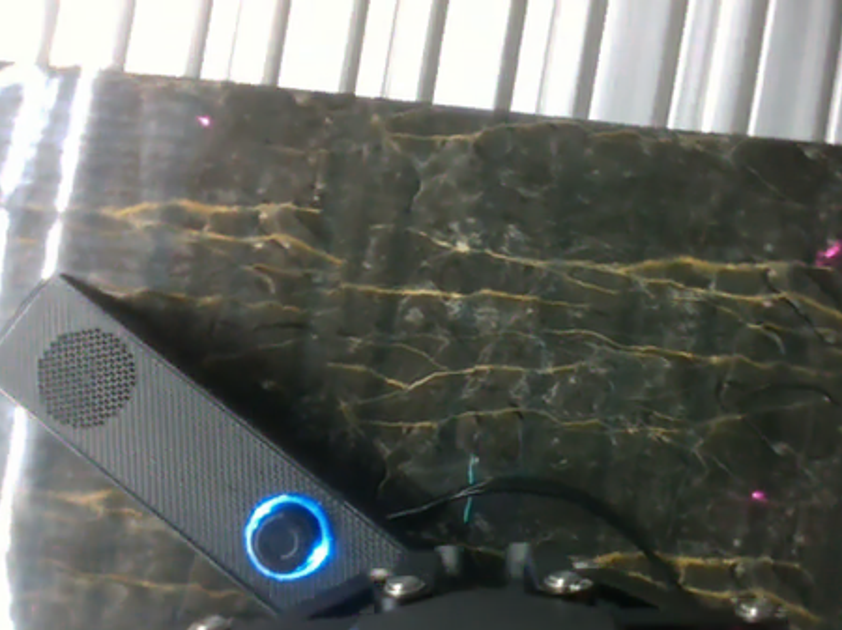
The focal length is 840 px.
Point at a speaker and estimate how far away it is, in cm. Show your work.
Pixel: (259, 515)
Opposite edges: (148, 508), (228, 409)
Size in the image = sqrt((228 - 148)^2 + (508 - 409)^2) = 127 px
Actual size: about 5.4 cm
Distance = focal length * actual size / size in the image = 840 * 5.4 / 127 = 35.7 cm
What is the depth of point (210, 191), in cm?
43.2
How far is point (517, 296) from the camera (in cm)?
42.6
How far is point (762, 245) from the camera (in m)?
0.423
